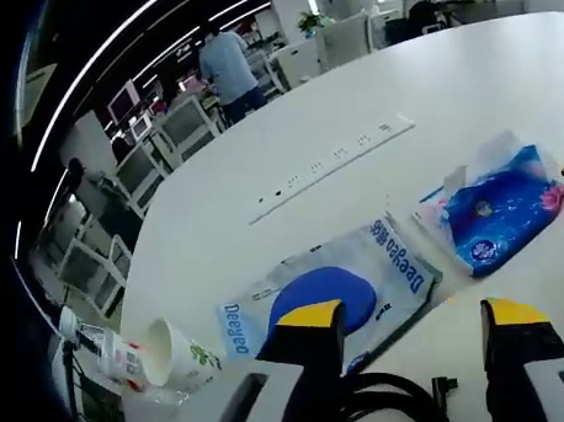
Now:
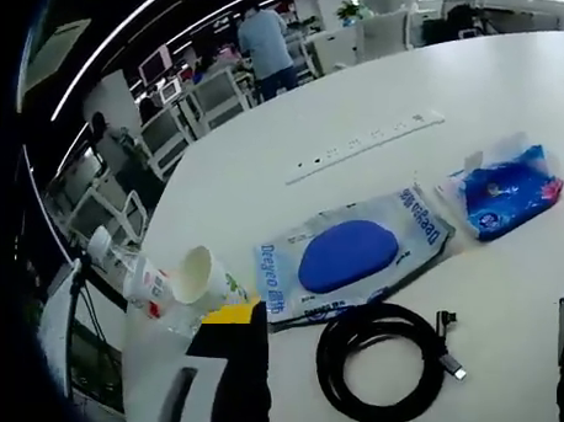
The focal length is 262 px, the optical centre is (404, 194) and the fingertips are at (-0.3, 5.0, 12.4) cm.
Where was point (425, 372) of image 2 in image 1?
out of view
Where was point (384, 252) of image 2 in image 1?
[360, 306]
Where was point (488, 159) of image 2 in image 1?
[472, 173]
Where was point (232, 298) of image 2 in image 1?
[204, 372]
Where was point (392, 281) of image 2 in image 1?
[373, 343]
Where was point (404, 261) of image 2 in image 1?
[385, 316]
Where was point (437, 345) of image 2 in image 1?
[438, 418]
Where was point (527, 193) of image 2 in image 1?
[525, 207]
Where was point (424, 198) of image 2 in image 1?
[399, 232]
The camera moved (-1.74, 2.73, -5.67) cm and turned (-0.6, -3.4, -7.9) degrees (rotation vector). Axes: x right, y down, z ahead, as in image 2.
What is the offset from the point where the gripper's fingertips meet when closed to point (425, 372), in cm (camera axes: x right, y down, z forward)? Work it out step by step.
Match in image 1: out of view, so can't triangulate
Estimated depth ≈ 16.7 cm
Right of the camera ≈ 1.6 cm
Down from the camera ≈ 13.7 cm
From the fingertips = (right, down, depth) - fingertips = (1.6, 13.7, 16.7) - (-0.3, 5.0, 12.4) = (1.9, 8.7, 4.3) cm
Between the fingers? no
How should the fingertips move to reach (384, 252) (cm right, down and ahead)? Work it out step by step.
Match in image 1: (360, 306)
Lens distortion: too large to triangulate
Estimated depth ≈ 25.8 cm
Right of the camera ≈ -2.0 cm
Down from the camera ≈ 5.9 cm
From the fingertips = (right, down, depth) - fingertips = (-2.0, 5.9, 25.8) - (-0.3, 5.0, 12.4) = (-1.7, 0.9, 13.4) cm
Between the fingers? no
